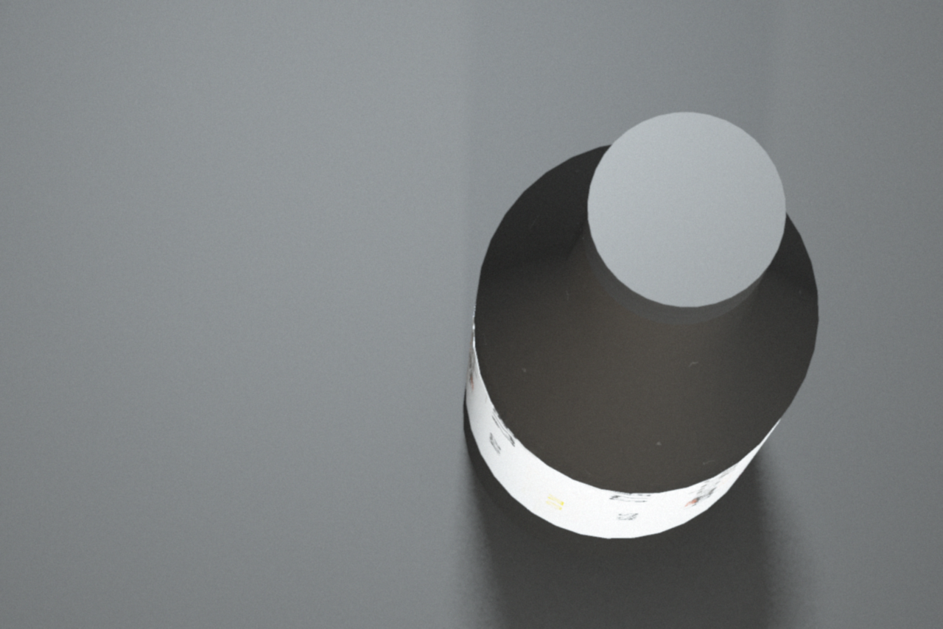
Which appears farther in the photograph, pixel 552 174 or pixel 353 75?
pixel 353 75

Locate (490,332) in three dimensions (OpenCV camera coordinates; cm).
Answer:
(0.3, 0.3, 67.3)

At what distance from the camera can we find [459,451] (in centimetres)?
81.4

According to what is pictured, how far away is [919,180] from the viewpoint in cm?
82.5

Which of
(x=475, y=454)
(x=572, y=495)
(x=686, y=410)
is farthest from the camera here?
(x=475, y=454)

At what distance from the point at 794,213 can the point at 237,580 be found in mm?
141

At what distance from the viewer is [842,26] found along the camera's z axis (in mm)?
830

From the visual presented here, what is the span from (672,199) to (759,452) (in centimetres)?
23.4

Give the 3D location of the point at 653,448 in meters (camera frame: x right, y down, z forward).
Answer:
(0.031, 0.023, 0.664)

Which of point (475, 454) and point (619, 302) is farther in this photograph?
point (475, 454)

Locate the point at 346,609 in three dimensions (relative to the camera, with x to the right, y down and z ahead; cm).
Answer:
(-2.6, 6.1, 80.8)

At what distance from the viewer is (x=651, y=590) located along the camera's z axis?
81.0 centimetres

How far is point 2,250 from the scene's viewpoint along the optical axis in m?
0.819

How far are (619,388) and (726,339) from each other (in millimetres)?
23

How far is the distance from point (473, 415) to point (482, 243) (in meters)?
0.075

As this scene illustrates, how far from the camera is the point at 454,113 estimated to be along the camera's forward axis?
825mm

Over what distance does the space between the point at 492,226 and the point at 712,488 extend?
11.9cm

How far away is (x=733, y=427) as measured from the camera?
66.6 centimetres

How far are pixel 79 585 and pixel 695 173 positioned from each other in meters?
0.260

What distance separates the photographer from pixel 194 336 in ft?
2.679

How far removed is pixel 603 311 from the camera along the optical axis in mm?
618

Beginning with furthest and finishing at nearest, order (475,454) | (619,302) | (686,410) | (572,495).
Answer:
(475,454) → (572,495) → (686,410) → (619,302)
